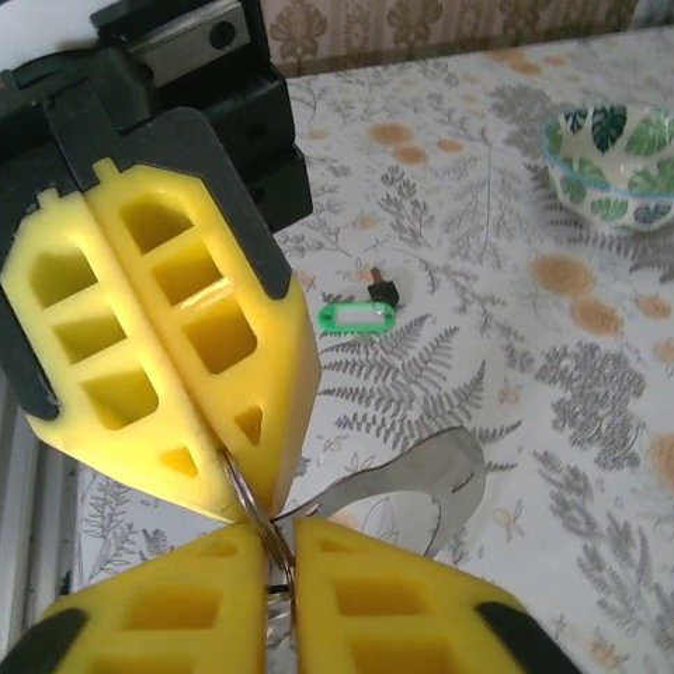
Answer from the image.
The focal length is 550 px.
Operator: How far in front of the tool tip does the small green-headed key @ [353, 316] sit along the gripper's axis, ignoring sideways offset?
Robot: Approx. 251 mm
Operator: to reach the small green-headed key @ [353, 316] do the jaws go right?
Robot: Yes
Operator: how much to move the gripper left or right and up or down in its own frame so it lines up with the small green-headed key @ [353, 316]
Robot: Right by 52 mm; down by 64 mm
